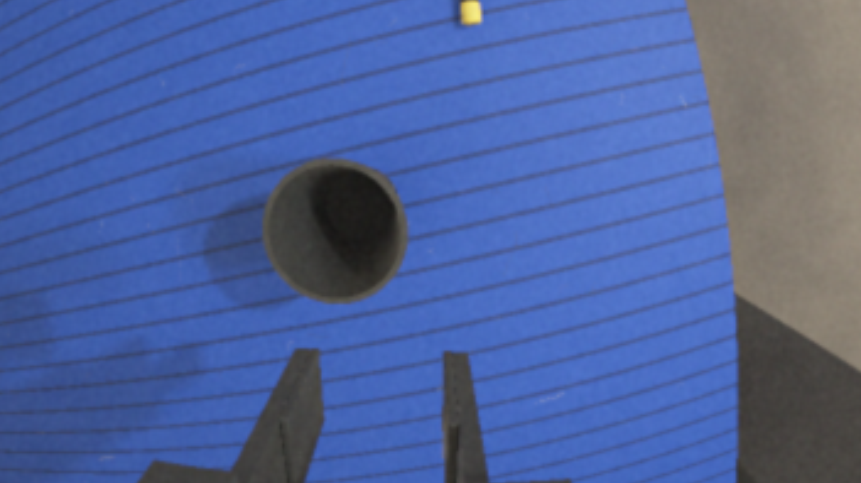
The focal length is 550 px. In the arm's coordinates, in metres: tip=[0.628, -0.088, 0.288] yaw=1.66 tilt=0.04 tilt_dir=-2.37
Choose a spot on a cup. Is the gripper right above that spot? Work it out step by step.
Cup: at (334, 231)
Where the gripper would land: (415, 229)
Offset right in the picture ≈ -0.047 m
Offset up in the picture ≈ 0.000 m
Picture right, in the arm's axes = (cos(yaw), sin(yaw)) = (cos(1.66), sin(1.66)) = (-0.089, 0.996)
Picture up, in the arm's axes = (-sin(yaw), cos(yaw)) = (-0.996, -0.089)
Move = offset right × picture right + offset up × picture up = -0.047 × (-0.089, 0.996) + 0.000 × (-0.996, -0.089) = (0.004, -0.047) m
Goal = tip + move = (0.628, -0.088) + (0.004, -0.047) = (0.632, -0.135) m
Length of the move = √(0.004² + (-0.047)²) = 0.047 m
Lined up (within 0.02 m)? 0.047 ≥ 0.02, so no
